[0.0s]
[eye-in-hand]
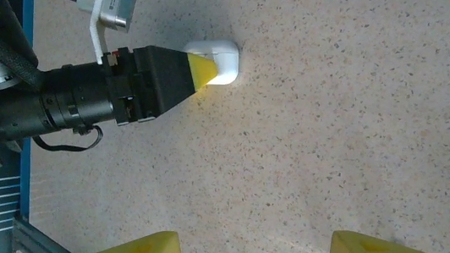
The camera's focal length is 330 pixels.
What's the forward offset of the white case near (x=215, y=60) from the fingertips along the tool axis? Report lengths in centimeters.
25.5

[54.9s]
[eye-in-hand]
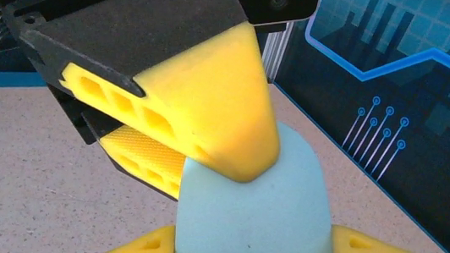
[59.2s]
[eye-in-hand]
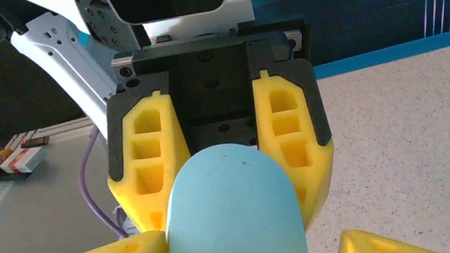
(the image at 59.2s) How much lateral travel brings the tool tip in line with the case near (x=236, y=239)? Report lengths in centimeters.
0.5 left

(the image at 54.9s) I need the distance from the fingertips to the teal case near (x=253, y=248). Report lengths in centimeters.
1.8

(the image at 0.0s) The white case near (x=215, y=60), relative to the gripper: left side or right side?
left

